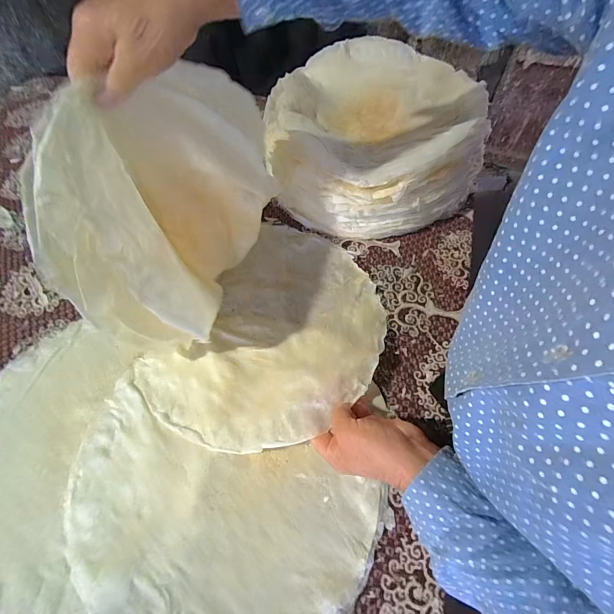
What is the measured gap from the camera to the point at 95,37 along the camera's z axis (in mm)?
243

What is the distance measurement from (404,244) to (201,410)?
38.4cm

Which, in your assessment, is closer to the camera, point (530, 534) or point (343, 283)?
point (530, 534)

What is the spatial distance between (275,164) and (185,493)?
1.524 feet

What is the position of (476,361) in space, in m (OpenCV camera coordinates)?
(0.127, 0.041, 0.238)

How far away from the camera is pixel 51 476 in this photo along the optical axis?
360 millimetres

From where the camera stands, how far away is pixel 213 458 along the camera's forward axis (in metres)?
0.358

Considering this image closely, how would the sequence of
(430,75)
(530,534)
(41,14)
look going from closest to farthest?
(530,534) < (430,75) < (41,14)

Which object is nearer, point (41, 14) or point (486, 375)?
point (486, 375)

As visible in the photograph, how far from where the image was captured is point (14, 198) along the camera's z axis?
612 millimetres

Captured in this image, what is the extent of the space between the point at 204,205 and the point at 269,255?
5.71 inches

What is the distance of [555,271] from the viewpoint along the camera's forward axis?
0.624ft

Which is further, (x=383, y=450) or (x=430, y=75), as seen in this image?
(x=430, y=75)

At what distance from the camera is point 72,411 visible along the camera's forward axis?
39.9 cm

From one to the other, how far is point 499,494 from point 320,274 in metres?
0.344

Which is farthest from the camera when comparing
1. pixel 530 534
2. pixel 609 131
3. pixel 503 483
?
pixel 503 483

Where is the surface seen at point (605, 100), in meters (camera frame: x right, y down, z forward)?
(0.151, -0.104, 0.161)

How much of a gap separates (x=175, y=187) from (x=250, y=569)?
15.65 inches

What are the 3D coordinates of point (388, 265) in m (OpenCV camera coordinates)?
(0.124, -0.064, 0.490)

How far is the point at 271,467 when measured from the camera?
355 millimetres

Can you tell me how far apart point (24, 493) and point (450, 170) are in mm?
658

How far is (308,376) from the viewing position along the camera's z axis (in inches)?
15.16

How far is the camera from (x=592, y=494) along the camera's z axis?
0.146 m
